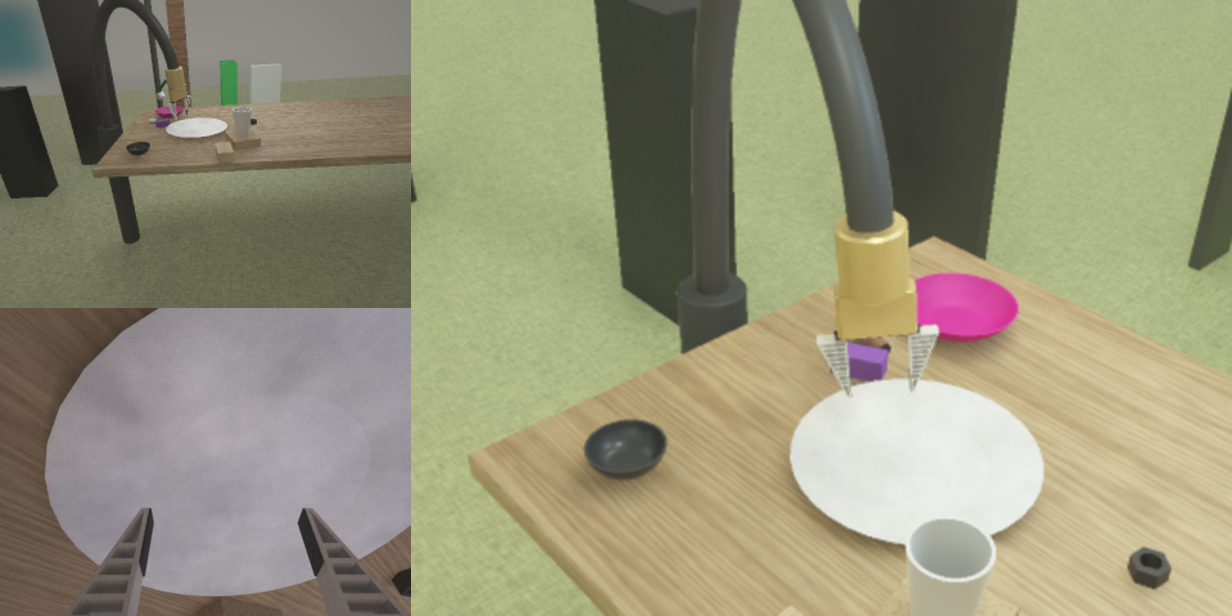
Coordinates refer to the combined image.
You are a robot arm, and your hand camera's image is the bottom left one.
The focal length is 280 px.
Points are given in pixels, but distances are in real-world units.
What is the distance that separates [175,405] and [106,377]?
0.108ft

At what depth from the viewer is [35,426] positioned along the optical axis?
0.467 feet

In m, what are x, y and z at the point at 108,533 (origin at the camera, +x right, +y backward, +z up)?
(-0.066, -0.187, -0.049)

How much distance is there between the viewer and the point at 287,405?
0.479 feet

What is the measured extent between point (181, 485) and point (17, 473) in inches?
3.78

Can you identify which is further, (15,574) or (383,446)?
(15,574)

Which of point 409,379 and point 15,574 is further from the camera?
point 15,574

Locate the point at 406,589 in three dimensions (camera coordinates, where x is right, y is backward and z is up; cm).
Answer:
(21.3, -29.2, -13.4)

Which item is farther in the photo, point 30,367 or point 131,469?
point 131,469

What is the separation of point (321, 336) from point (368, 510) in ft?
0.481

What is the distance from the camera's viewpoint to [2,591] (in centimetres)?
24.2

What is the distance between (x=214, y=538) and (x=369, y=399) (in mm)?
141

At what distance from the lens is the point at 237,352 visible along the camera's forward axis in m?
0.118

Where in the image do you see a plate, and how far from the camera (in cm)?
(238, 441), 15.8 cm

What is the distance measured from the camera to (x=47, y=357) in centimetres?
12.1

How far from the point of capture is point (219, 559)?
0.769 feet

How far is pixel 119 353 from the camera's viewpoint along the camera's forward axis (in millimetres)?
110

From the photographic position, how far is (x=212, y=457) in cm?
16.3
